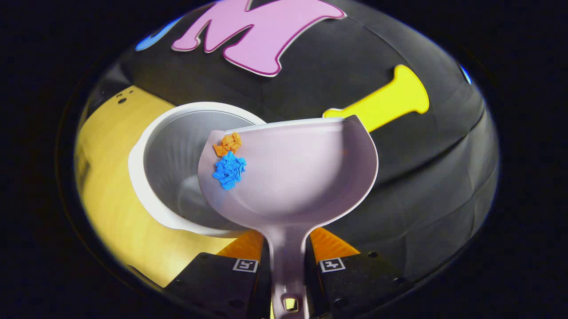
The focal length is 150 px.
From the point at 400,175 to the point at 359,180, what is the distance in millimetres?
443

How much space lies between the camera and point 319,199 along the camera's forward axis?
142mm

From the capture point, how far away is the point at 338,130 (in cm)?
17.0

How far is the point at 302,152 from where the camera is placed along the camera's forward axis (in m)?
0.166

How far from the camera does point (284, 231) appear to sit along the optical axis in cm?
10.9

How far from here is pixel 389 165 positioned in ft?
1.350

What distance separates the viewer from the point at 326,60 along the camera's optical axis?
0.682ft

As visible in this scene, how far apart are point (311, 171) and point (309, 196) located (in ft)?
0.104

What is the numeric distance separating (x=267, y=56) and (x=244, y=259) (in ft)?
1.184

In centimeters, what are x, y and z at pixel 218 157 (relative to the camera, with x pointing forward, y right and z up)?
(16.8, -8.5, 0.9)

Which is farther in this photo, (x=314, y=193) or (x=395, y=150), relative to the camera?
(x=395, y=150)

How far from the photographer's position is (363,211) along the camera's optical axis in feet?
1.477

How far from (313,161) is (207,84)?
1.196 ft

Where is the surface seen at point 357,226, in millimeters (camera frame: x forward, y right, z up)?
(445, 279, -276)

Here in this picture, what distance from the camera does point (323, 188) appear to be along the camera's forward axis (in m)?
0.148

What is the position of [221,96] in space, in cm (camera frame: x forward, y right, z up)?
(32.0, -17.2, 20.5)

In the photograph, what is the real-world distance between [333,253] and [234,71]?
399 millimetres

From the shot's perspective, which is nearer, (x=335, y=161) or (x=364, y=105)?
(x=335, y=161)

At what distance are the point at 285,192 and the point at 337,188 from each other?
5.7 cm

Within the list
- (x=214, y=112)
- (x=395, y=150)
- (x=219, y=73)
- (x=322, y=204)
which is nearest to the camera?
(x=322, y=204)

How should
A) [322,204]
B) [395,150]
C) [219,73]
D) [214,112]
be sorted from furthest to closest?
[395,150], [219,73], [214,112], [322,204]

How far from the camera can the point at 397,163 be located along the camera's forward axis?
0.395 metres

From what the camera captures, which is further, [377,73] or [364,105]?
[364,105]
